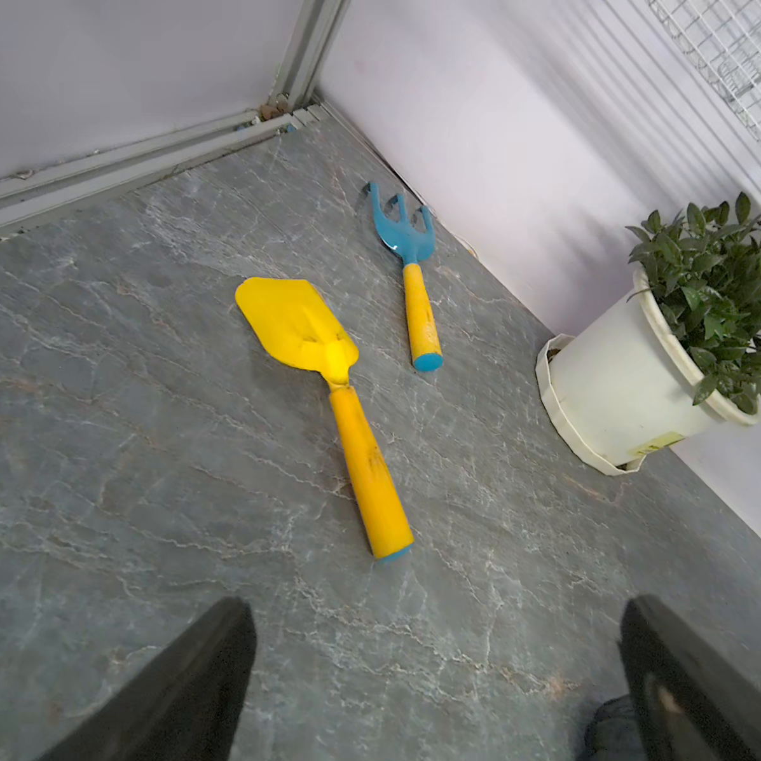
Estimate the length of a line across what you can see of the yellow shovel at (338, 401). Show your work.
Actual size ≈ 19.0 cm
Edge pixels: (271, 278), (413, 539)
Size in pixels = sqrt((413 - 271)^2 + (539 - 278)^2) = 297 px
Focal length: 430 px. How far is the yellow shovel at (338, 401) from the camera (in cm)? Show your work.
Depth = focal length * actual size / size in pixels = 430 * 19.0 / 297 = 27.5 cm
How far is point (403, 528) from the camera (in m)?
0.254
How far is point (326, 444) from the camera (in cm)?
28.0
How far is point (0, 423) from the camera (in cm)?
18.9
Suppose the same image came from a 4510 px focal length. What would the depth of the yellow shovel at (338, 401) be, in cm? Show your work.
Depth = focal length * actual size / size in pixels = 4510 * 19.0 / 297 = 288.5 cm
